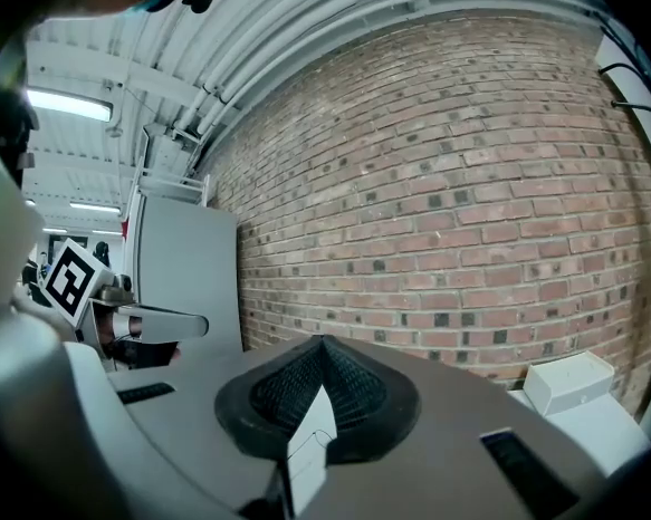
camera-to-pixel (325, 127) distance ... 657 millimeters.
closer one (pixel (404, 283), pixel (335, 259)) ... Pixel (404, 283).
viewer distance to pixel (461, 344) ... 390 millimeters.
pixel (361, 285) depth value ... 569 millimeters.
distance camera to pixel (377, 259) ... 540 millimeters.
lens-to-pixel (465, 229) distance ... 397 millimeters.
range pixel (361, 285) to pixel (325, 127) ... 716 millimeters.
